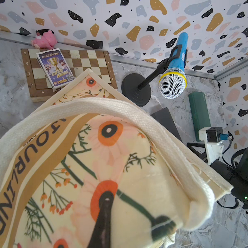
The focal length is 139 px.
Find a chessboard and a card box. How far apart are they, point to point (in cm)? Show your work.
Chessboard: at (70, 63), depth ≈ 37.8 cm
Card box: at (55, 68), depth ≈ 34.4 cm
Difference across the image ≈ 3.7 cm
Depth difference = 37.8 - 34.4 = 3.4 cm
Straight-line distance = sqrt(difference across the image^2 + depth difference^2) = sqrt(3.7^2 + 3.4^2) = 5.0 cm
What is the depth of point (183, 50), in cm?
30.2
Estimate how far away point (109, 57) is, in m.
0.431
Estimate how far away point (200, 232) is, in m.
0.496
